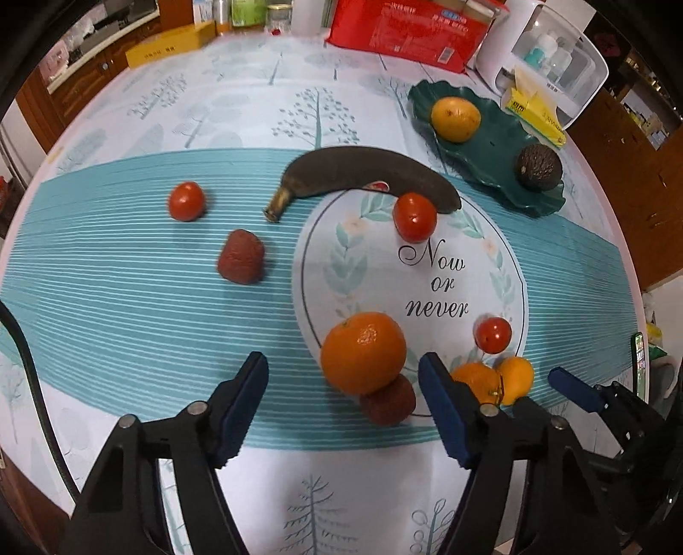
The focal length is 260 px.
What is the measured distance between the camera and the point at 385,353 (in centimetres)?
12.1

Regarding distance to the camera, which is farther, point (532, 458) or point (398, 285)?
point (398, 285)

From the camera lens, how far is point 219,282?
0.518 ft

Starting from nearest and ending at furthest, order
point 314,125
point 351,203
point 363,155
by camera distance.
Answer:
point 363,155
point 351,203
point 314,125

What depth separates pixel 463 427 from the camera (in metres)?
0.07

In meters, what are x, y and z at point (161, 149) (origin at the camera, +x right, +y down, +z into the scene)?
(-0.176, -0.138, 0.187)

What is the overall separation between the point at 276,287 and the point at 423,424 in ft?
0.43

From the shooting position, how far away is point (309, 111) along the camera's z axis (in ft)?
0.75

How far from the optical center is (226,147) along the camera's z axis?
19.6cm

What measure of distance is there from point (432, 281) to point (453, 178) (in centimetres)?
12.3

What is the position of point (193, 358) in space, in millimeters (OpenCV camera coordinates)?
(-90, 43, 140)

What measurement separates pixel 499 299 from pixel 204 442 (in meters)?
0.22

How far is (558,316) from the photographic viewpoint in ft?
0.65

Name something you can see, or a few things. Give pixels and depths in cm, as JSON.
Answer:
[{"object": "yellow fruit", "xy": [455, 118], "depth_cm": 20.7}, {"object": "overripe banana", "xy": [367, 173], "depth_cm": 17.8}, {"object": "tablecloth", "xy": [127, 299], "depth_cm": 14.1}, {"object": "avocado", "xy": [539, 166], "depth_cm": 20.8}, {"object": "large orange", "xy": [363, 352], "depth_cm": 11.9}, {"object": "green plate", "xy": [483, 159], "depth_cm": 24.2}]

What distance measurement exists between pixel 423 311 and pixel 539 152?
0.25 m

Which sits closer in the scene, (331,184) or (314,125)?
(331,184)

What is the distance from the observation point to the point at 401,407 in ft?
0.41

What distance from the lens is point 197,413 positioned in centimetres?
6.9
